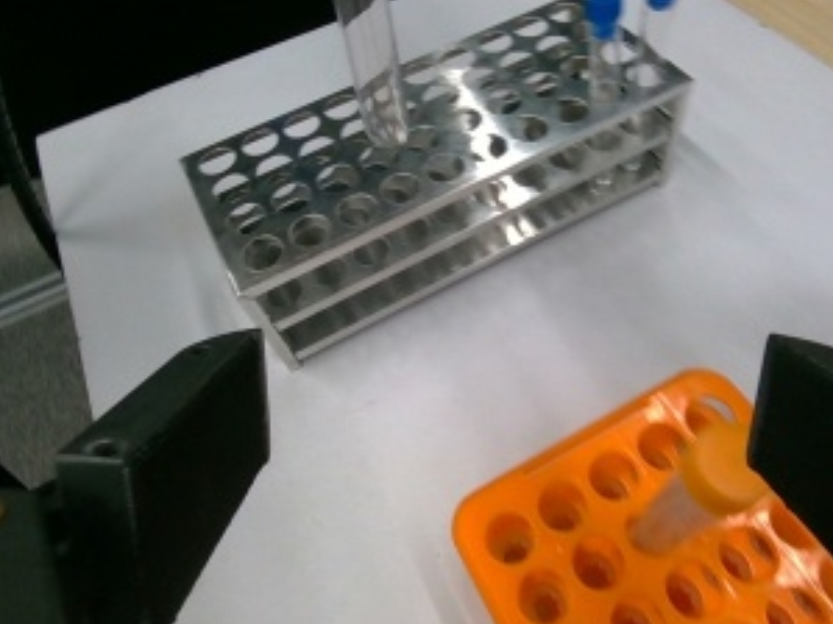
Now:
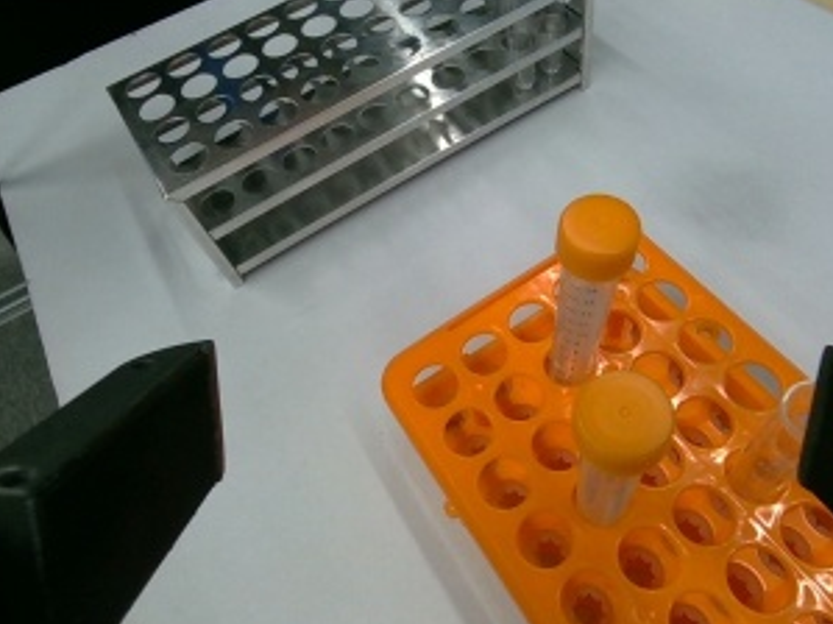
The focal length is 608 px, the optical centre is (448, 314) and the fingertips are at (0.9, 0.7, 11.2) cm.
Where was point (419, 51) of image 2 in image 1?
[505, 154]
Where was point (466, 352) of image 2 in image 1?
[543, 501]
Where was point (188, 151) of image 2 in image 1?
[262, 244]
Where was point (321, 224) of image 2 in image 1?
[386, 313]
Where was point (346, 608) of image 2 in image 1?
out of view
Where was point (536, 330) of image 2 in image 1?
[618, 487]
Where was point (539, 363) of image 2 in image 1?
[620, 525]
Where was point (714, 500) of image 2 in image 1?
out of view
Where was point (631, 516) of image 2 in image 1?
out of view
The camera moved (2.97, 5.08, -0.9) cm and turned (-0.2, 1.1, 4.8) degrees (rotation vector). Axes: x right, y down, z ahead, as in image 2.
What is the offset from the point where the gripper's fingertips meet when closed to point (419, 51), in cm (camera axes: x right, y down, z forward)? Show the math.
Match in image 1: (505, 154)
Lens distortion: small
Without the rotation = (505, 154) rotated by (0.2, -1.1, -4.8) degrees = (480, 148)
Parallax in y = 148 - 51 = 97 px
Pixels from centre = 148 - 314 = -166 px
Depth = (focal length * move down - pixels from centre * move ahead) / parallax = (608 * 5.08 - (-166) * (-0.9)) / 97 = (3088.64 - 149.4) / 97 = 2939.24 / 97 = 30.3 cm
Right of the camera = (x - centre x) * depth / focal length = (419 - 448) * 30.3 / 608 = -1.4 cm
Down from the camera = (y - centre y) * depth / focal length = (51 - 314) * 30.3 / 608 = -13.1 cm
Offset = (right, down, depth) - fingertips = (-1.4, -13.1, 30.3) - (0.9, 0.7, 11.2) = (-2.3, -13.8, 19.1) cm
If I closed now, would that point be between the fingertips? no
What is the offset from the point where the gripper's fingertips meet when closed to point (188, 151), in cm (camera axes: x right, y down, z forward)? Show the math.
Match in image 1: (262, 244)
Lens distortion: small
Without the rotation = (262, 244) rotated by (0.2, -1.1, -4.8) degrees = (244, 258)
Parallax in y = 258 - 151 = 107 px
Pixels from centre = 258 - 314 = -56 px
Depth = (focal length * move down - pixels from centre * move ahead) / parallax = (608 * 5.08 - (-56) * (-0.9)) / 107 = (3088.64 - 50.4) / 107 = 3038.24 / 107 = 28.4 cm
Right of the camera = (x - centre x) * depth / focal length = (188 - 448) * 28.4 / 608 = -12.1 cm
Down from the camera = (y - centre y) * depth / focal length = (151 - 314) * 28.4 / 608 = -7.6 cm
Offset = (right, down, depth) - fingertips = (-12.1, -7.6, 28.4) - (0.9, 0.7, 11.2) = (-13.0, -8.3, 17.2) cm
If I closed now, would that point be between the fingertips? no
